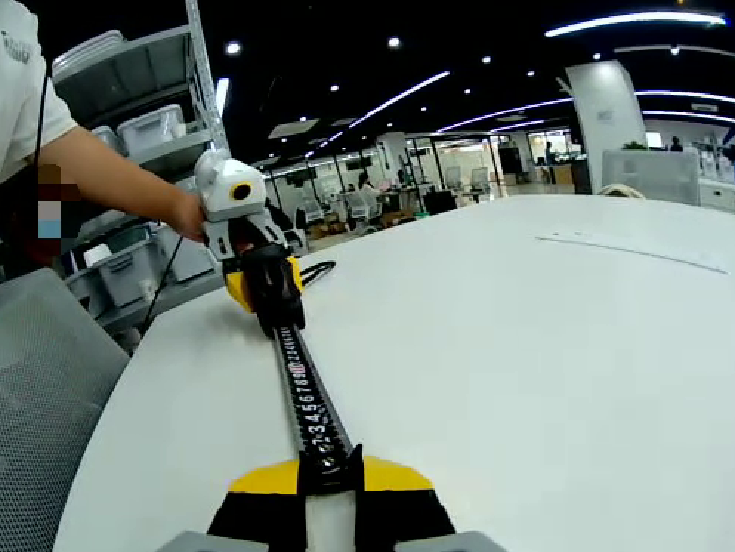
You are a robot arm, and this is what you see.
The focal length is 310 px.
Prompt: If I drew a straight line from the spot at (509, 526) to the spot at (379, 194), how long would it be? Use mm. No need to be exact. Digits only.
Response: 5501

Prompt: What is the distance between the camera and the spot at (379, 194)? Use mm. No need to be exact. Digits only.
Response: 5361

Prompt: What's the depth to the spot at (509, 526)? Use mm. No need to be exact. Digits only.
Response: 74

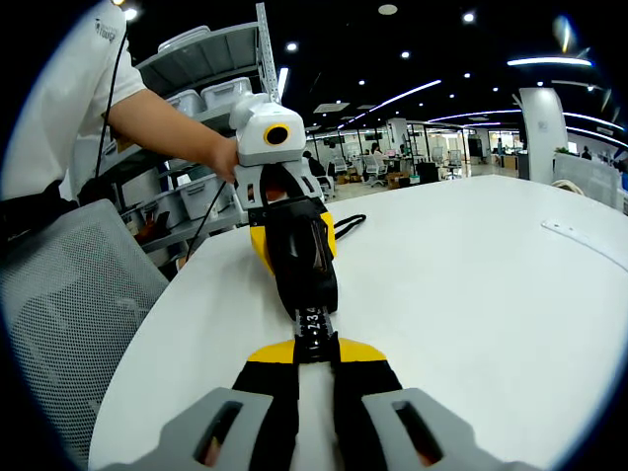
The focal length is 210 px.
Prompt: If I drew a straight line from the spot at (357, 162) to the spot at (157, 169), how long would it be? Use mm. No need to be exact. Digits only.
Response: 4736

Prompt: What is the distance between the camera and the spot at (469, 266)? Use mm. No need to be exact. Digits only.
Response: 162

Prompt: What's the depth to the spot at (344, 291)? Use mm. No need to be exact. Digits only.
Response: 178

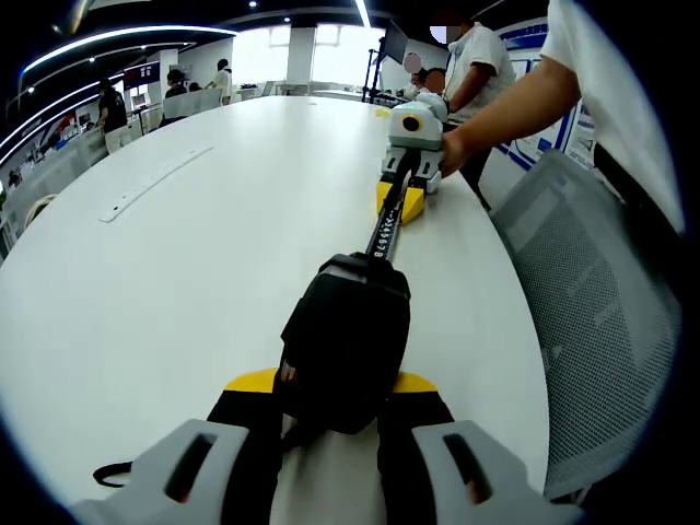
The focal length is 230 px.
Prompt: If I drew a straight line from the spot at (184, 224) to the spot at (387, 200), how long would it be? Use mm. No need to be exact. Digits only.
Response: 244

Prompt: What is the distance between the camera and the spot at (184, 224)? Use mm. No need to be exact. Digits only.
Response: 220

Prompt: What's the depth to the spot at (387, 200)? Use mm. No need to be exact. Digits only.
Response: 266

